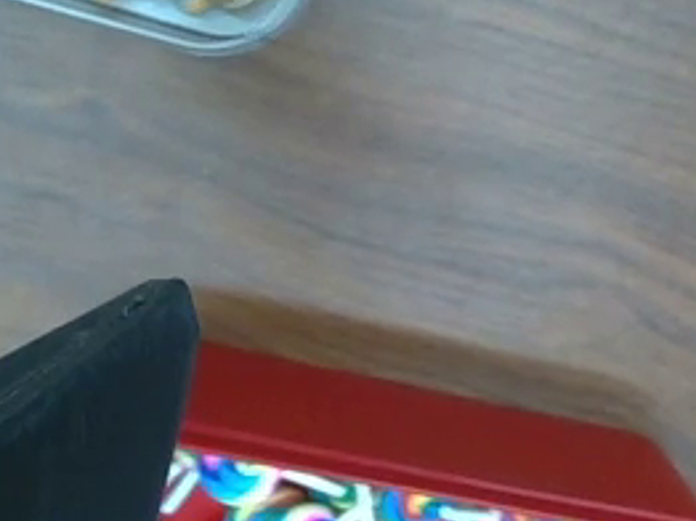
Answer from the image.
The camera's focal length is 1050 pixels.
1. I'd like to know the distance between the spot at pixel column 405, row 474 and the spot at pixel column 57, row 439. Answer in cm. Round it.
Approximately 16cm.
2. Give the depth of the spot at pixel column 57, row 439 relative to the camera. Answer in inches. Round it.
Roughly 4in from the viewpoint.
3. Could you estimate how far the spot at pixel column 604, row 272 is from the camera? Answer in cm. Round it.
Close to 31cm.
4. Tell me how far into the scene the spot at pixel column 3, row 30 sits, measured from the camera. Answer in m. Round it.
Looks like 0.28m.
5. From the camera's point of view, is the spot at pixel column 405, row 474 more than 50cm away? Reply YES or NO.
NO.
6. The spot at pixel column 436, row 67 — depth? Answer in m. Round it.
Its depth is about 0.29m.
